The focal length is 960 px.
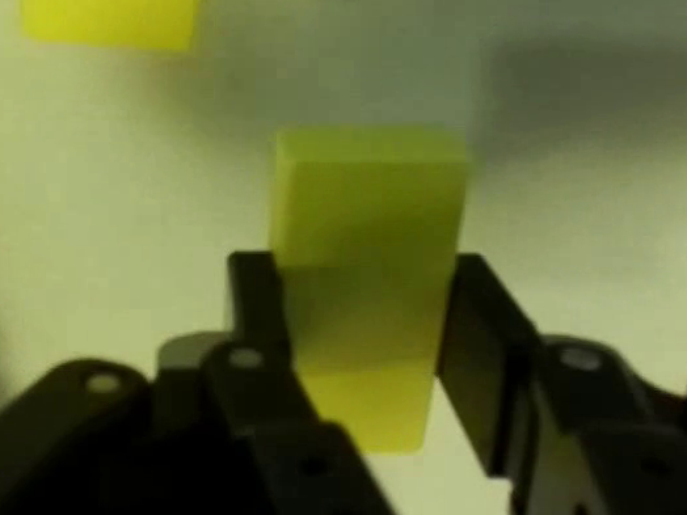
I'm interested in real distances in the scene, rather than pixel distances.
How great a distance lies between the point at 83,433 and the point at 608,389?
6.5cm

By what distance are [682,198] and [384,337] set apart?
0.091 metres

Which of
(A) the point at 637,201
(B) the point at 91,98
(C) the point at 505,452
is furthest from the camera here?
(A) the point at 637,201

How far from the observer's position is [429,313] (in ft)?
0.536

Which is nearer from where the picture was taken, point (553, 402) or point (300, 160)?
point (553, 402)

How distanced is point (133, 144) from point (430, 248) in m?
0.073

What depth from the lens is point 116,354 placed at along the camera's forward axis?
9.23 inches

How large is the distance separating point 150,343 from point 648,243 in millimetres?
116

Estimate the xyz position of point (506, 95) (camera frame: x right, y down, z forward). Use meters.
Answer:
(0.032, -0.033, 0.201)

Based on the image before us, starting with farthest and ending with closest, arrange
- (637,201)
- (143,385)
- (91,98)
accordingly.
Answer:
1. (637,201)
2. (91,98)
3. (143,385)

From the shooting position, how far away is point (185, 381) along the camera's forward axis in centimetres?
12.8

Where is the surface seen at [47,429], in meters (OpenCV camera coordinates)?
(-0.033, 0.020, 0.106)

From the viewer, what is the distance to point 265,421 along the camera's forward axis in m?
0.108

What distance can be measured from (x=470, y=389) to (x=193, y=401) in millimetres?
49

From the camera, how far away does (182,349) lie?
142 millimetres

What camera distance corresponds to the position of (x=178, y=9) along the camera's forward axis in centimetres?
15.0

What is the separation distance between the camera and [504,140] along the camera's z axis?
8.18 inches

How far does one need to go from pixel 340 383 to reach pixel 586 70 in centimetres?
8.3

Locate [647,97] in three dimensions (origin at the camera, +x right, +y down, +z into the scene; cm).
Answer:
(6.0, -3.2, 20.5)

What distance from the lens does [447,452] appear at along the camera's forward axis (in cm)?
26.6

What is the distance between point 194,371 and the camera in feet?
0.426

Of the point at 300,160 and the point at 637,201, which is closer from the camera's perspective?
the point at 300,160

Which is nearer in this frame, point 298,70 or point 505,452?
point 505,452
